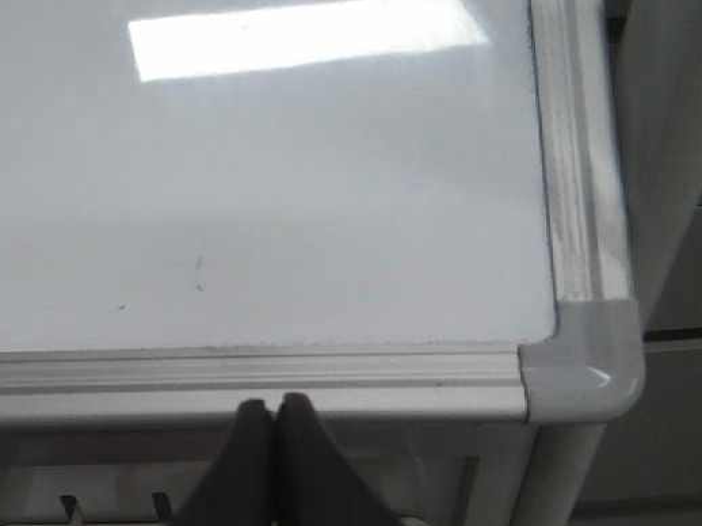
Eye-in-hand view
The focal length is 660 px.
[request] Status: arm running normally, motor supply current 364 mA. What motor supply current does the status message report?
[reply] The motor supply current is 364 mA.
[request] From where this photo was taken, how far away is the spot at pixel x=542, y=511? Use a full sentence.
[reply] The range from the camera to the spot at pixel x=542, y=511 is 10.8 inches.
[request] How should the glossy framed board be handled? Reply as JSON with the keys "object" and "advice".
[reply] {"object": "glossy framed board", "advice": "Hold it by the frame and avoid scraping the smooth surface."}
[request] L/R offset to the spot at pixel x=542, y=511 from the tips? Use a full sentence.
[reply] To line the gripper up with the spot at pixel x=542, y=511, it needs to move 4.4 inches right.
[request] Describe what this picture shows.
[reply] A close view of the lower right corner of a shiny white board with a ridged metallic frame, with dark gripper tips at the bottom of the view.
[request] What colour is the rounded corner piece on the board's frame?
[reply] Light grey
